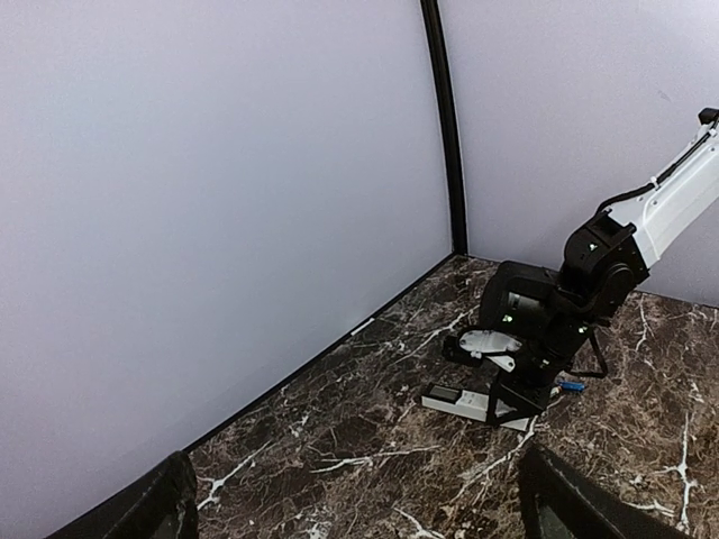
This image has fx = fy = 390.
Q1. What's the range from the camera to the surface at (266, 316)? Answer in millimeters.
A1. 614 millimeters

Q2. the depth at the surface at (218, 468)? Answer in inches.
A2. 18.6 inches

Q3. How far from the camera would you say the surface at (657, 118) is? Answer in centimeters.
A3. 53.9 centimeters

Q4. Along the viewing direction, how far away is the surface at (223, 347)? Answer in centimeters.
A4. 56.2 centimeters

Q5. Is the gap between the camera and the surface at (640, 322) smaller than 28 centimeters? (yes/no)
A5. No

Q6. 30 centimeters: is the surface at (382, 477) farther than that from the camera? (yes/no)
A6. Yes

